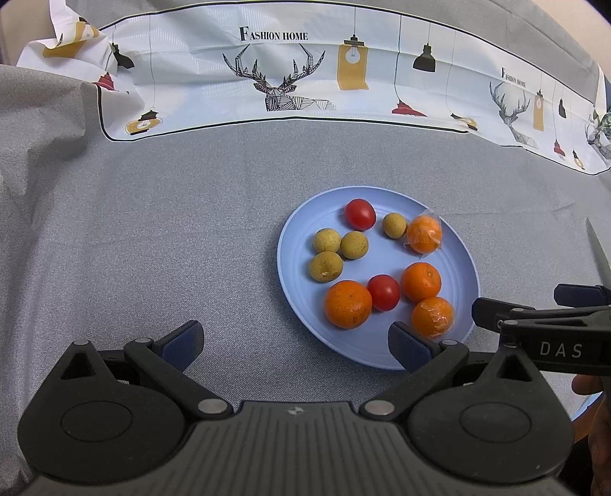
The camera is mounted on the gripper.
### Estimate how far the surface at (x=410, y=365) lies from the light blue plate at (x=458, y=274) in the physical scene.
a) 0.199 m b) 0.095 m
a) 0.199 m

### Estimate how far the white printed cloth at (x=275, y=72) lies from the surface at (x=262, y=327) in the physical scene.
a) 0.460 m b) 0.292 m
a) 0.460 m

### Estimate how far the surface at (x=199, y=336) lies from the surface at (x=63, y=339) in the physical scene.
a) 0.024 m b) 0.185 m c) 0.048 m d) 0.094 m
b) 0.185 m

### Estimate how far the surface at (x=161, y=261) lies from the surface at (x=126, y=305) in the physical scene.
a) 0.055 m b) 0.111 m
a) 0.055 m

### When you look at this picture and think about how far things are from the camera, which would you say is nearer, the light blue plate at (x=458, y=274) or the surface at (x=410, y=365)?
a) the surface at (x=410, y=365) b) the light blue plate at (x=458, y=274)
a) the surface at (x=410, y=365)

